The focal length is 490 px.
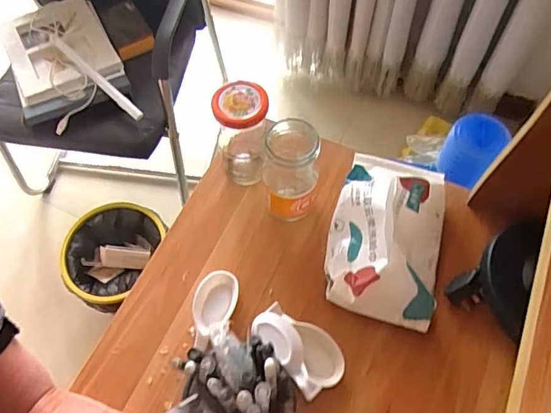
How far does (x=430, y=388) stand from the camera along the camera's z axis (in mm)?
487

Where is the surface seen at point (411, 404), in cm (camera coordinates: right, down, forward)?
(12.8, 18.7, 48.1)

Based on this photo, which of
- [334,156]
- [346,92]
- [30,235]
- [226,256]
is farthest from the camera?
[346,92]

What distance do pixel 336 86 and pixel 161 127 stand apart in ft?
2.501

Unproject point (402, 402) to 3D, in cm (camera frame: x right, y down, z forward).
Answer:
(12.0, 18.6, 48.3)

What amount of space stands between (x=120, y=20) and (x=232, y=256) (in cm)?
88.8

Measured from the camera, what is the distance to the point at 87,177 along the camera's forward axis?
1.492 metres

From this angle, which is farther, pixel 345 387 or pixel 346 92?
pixel 346 92

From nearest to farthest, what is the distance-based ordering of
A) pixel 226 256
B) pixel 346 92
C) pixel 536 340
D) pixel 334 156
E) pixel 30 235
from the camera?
pixel 536 340 < pixel 226 256 < pixel 334 156 < pixel 30 235 < pixel 346 92

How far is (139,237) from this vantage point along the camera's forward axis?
1120 mm

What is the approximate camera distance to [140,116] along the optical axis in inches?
40.51

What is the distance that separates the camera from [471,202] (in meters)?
0.568

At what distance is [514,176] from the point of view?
51.7 cm

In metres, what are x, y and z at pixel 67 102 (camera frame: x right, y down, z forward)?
(-0.451, -0.225, 1.029)

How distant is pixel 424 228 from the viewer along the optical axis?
0.532 metres

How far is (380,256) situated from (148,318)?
248 mm

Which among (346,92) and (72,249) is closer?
(72,249)

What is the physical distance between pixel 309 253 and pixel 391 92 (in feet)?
3.958

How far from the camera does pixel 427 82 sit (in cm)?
155.0

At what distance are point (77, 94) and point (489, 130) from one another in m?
0.822

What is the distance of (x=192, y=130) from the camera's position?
1678 mm

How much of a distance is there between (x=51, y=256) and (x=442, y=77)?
132.0 centimetres

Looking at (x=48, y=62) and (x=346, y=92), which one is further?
(x=346, y=92)
